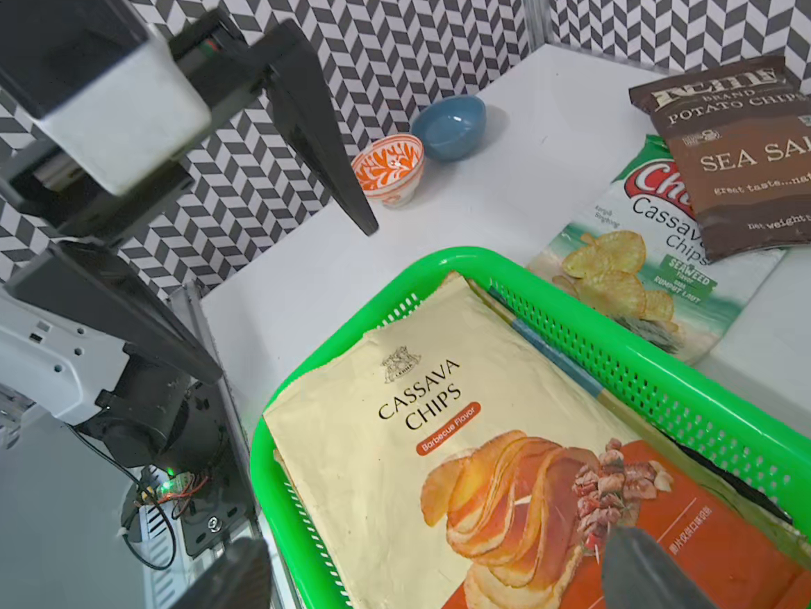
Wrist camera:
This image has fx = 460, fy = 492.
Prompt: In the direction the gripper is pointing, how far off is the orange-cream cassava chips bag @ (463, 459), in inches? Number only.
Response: 6.4

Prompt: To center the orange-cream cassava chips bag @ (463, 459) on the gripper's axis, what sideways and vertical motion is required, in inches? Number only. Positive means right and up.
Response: (1.4, -5.8)

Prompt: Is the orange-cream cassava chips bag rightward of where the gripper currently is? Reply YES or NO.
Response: YES

